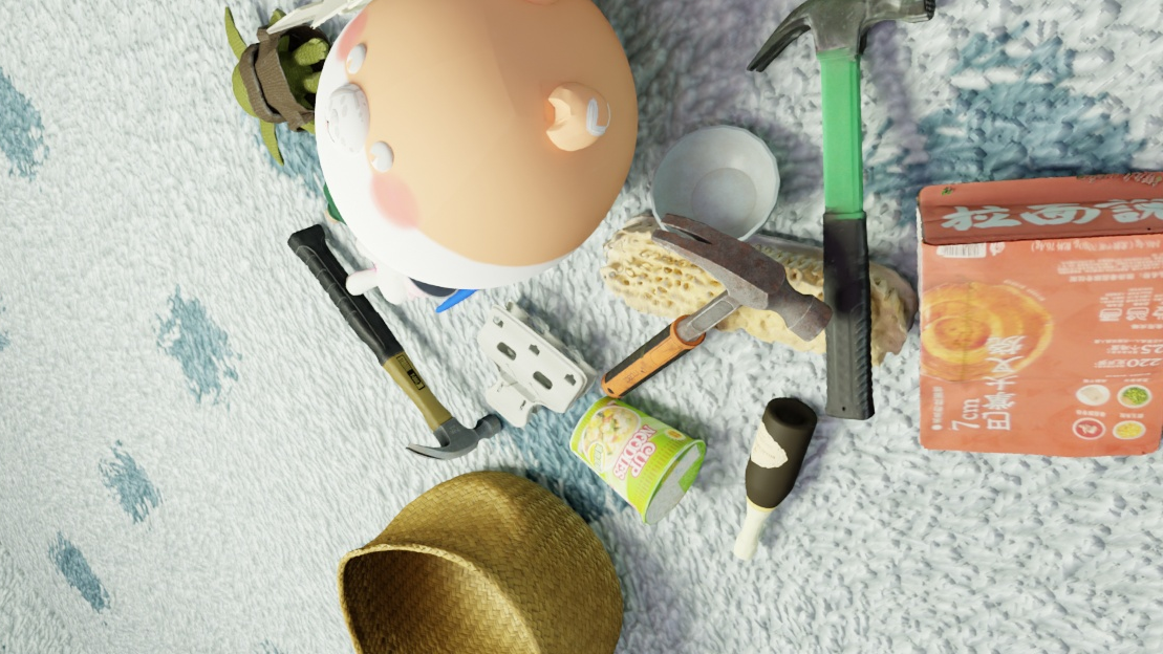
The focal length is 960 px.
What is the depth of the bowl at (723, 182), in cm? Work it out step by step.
Opposite edges: (652, 182), (780, 182)
Physical span parallel to the image plane: about 10.6 cm
Apparent span = 780 - 652 = 128 px
Depth = focal length * physical span / apparent span = 960 * 10.6 / 128 = 79.5 cm
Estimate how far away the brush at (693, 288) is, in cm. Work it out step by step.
Opposite edges: (604, 248), (912, 322)
Physical span parallel to the image plane: about 27.1 cm
Apparent span = sqrt((912 - 604)^2 + (322 - 248)^2) = 317 px
Depth = focal length * physical span / apparent span = 960 * 27.1 / 317 = 82.1 cm
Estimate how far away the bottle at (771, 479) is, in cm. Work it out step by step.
Opposite edges: (796, 399), (740, 559)
Physical span parallel to the image plane: about 16.0 cm
Apparent span = sqrt((796 - 740)^2 + (559 - 399)^2) = 170 px
Depth = focal length * physical span / apparent span = 960 * 16.0 / 170 = 90.4 cm
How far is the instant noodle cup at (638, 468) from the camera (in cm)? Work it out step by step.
Opposite edges: (588, 408), (685, 491)
Physical span parallel to the image plane: about 12.8 cm
Apparent span = sqrt((685 - 588)^2 + (491 - 408)^2) = 128 px
Depth = focal length * physical span / apparent span = 960 * 12.8 / 128 = 96.0 cm
